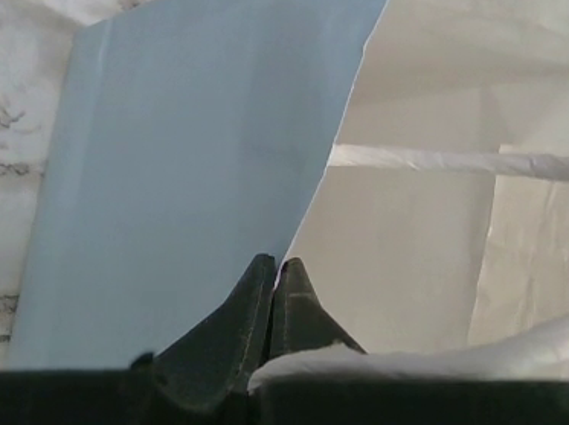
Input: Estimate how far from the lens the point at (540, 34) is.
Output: Its depth is about 7.4 in.
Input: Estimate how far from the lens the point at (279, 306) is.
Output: Its depth is about 4.3 in.
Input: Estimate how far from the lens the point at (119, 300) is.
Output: Its depth is about 9.3 in.
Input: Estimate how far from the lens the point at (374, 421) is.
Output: Its depth is about 1.3 in.
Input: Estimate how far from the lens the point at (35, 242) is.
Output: Its depth is about 13.1 in.
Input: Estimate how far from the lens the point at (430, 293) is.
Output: Its depth is about 10.1 in.
